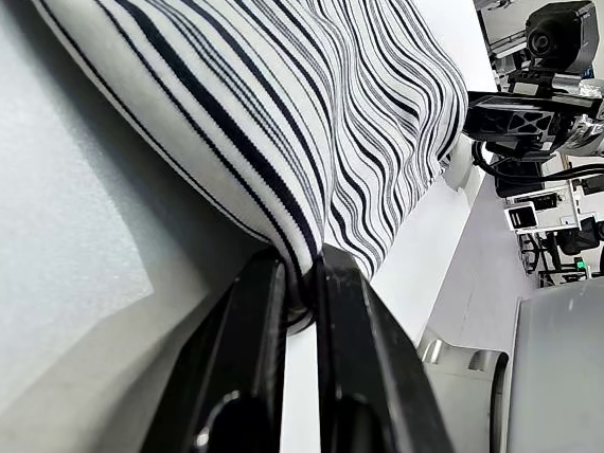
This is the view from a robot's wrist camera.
Q1. What's the depth of the surface at [365, 91] in this frame? Spell it out.
A1. Six inches

Q2. What's the depth of the surface at [129, 228] in this frame? Spell it out.
A2. Three inches

Q3. What's the depth of the surface at [369, 104] in this frame? Spell it out.
A3. Six inches

